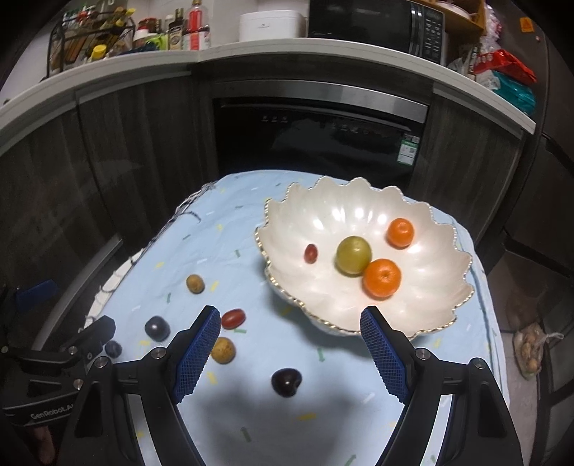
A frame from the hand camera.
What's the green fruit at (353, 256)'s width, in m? 0.044
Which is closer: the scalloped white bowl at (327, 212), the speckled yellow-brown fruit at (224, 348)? speckled yellow-brown fruit
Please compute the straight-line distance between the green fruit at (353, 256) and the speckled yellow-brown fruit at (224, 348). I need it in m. 0.178
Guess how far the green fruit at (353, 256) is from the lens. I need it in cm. 26.0
